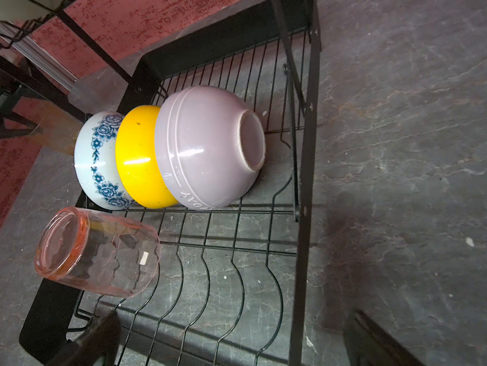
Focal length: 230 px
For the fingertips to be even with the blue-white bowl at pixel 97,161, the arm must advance 7 inches.
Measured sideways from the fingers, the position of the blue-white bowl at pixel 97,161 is 5 inches to the left.
